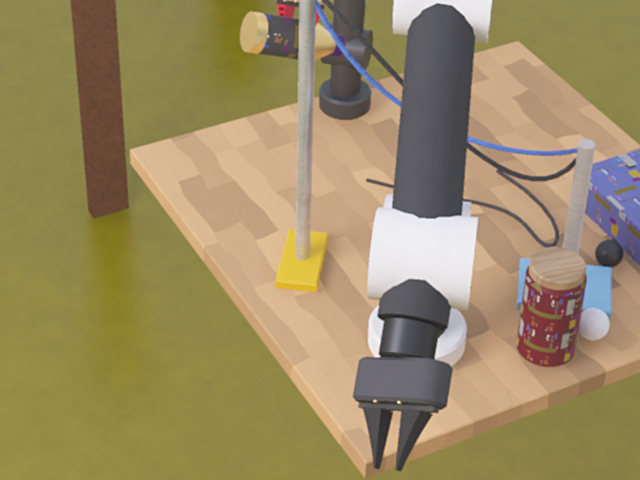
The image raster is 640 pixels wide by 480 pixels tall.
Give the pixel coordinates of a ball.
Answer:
(593,324)

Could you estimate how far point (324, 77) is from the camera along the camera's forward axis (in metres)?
4.11

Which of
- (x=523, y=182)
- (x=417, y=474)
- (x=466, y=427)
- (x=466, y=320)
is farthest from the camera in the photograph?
(x=417, y=474)

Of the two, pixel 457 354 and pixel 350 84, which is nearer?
pixel 457 354

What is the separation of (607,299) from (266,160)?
577 mm

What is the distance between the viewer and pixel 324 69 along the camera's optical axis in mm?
4134

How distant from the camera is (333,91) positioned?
254.8 cm

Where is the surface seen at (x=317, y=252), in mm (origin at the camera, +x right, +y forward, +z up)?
(-4, 2271, -18)

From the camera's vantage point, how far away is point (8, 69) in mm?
4101

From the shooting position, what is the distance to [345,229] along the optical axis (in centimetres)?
233.7

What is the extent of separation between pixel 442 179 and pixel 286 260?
1.901ft

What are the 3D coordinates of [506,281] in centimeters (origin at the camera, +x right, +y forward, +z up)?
(26.0, 225.4, -5.8)

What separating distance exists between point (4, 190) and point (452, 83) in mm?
2140

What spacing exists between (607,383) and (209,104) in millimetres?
2044

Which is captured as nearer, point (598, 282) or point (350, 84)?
point (598, 282)

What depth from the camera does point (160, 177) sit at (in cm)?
242.5

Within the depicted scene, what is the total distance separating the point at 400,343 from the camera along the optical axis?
167.0 cm

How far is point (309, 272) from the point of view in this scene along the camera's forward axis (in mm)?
2236
